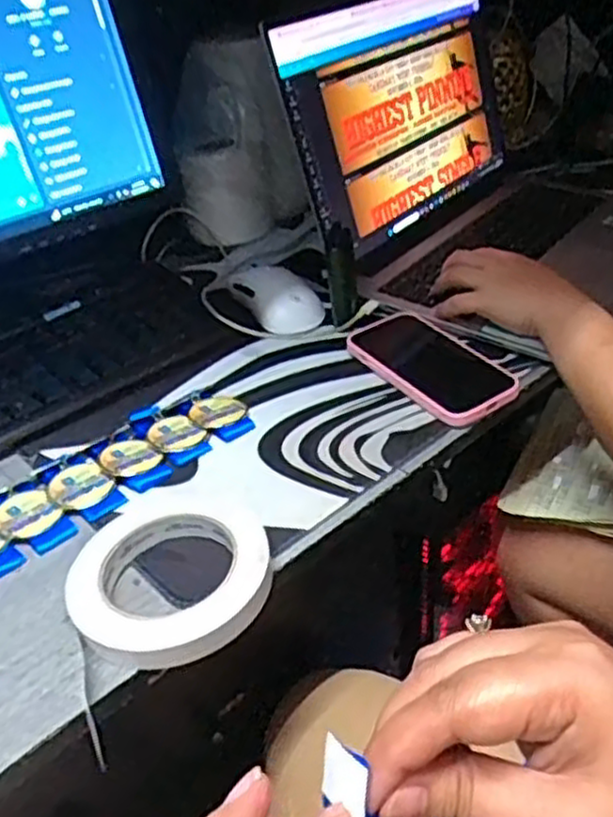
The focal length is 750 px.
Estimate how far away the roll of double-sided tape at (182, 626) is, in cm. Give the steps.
Edges: (64, 581), (272, 581)
Actual size ≈ 12.5 cm
Size in pixels = 272 - 64 = 208 px
Distance = focal length × actual size / size in pixels = 750 × 12.5 / 208 = 45.1 cm
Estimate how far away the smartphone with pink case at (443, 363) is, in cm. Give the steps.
Edges: (366, 325), (497, 409)
Actual size ≈ 13.1 cm
Size in pixels = √((497 - 366)² + (409 - 325)²) = 156 px
Distance = focal length × actual size / size in pixels = 750 × 13.1 / 156 = 63.0 cm
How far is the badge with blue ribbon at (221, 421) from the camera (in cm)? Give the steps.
Edges: (196, 400), (249, 431)
Actual size ≈ 4.8 cm
Size in pixels = √((249 - 196)² + (431 - 400)²) = 61 px
Distance = focal length × actual size / size in pixels = 750 × 4.8 / 61 = 59.0 cm
